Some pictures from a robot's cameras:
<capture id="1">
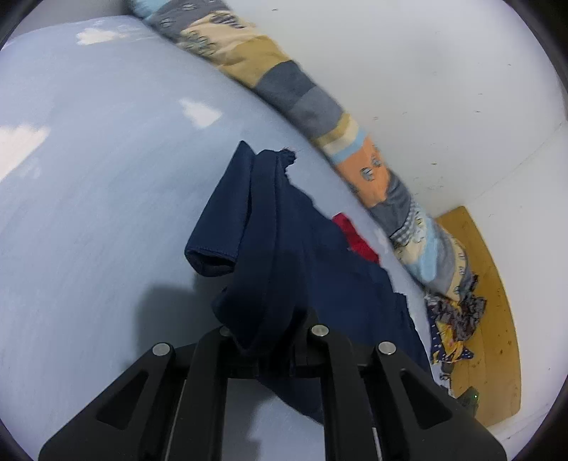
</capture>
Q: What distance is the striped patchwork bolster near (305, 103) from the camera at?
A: 18.2 inches
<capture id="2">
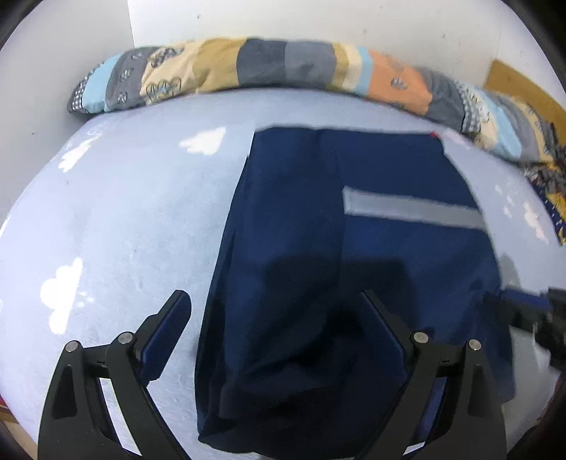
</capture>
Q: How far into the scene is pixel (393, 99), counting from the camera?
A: 15.4 inches
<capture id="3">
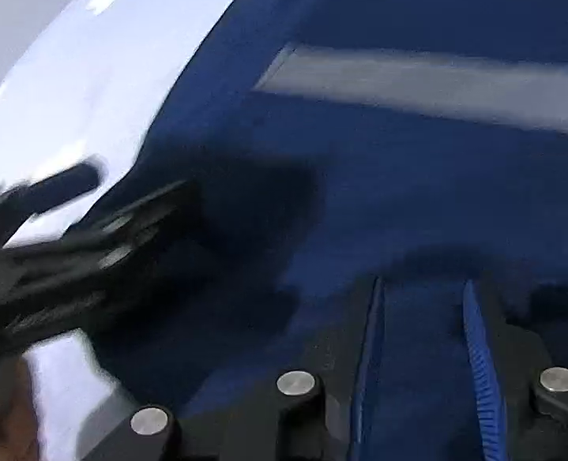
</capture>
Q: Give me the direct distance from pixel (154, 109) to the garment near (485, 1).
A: 11.4 inches
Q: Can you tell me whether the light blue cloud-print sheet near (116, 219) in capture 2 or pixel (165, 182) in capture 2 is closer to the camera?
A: the light blue cloud-print sheet near (116, 219) in capture 2
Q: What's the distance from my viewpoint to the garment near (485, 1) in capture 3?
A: 7.3 inches
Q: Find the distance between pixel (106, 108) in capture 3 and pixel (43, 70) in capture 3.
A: 12.4 inches
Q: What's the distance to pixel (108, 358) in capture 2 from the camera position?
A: 1.9 inches
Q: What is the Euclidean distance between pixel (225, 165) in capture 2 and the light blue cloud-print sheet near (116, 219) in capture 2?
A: 6.0 inches
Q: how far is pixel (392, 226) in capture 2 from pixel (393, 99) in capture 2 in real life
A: 17.6 inches
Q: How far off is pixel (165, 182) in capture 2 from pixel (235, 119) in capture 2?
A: 7.1 inches
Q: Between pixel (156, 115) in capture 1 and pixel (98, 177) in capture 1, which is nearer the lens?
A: pixel (98, 177) in capture 1
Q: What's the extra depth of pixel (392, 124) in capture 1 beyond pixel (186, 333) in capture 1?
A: 29.1 inches
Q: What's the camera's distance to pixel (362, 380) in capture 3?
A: 3.2 inches
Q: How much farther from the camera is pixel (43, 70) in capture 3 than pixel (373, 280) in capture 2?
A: 21.2 inches
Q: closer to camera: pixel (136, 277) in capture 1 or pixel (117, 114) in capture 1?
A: pixel (136, 277) in capture 1
